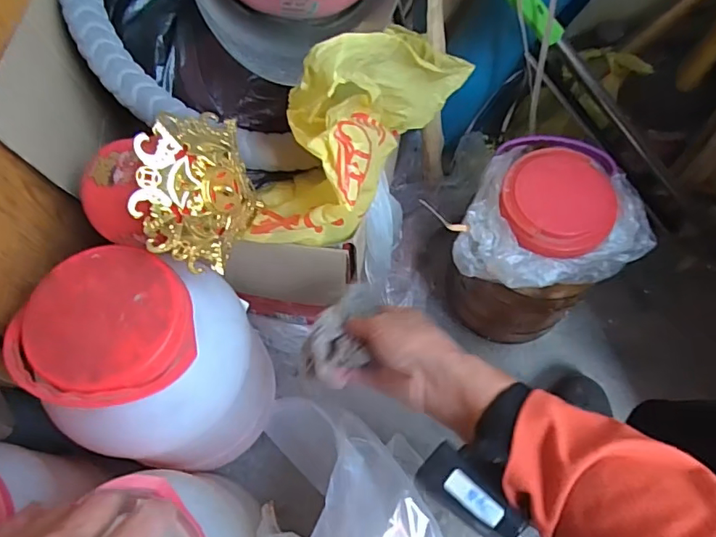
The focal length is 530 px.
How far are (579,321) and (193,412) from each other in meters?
0.559

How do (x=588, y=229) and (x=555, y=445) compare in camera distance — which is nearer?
(x=555, y=445)

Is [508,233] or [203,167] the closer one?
[203,167]

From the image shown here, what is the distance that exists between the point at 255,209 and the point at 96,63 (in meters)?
0.196

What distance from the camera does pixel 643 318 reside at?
2.573 ft

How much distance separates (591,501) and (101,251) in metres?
0.428

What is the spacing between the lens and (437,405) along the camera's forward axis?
371mm

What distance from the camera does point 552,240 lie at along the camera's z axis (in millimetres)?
538

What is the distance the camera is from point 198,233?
1.445 ft

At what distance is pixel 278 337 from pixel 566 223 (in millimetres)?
418

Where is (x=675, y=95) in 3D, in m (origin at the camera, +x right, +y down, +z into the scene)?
(0.455, -0.248, 0.756)

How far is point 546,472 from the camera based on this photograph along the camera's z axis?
0.312 metres

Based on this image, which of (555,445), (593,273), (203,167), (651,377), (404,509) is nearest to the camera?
(555,445)

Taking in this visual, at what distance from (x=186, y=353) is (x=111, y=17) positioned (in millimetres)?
334

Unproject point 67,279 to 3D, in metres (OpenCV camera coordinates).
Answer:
(-0.250, 0.010, 0.455)

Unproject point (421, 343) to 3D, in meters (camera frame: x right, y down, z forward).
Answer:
(0.047, 0.055, 0.388)

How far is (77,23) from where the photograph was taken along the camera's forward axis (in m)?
0.497

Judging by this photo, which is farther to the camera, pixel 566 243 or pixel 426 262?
pixel 426 262

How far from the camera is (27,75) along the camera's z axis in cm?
48.2

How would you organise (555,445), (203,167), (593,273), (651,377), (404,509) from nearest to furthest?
(555,445)
(203,167)
(404,509)
(593,273)
(651,377)

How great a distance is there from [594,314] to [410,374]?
52.2cm

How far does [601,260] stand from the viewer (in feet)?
1.832

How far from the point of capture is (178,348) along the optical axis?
457mm
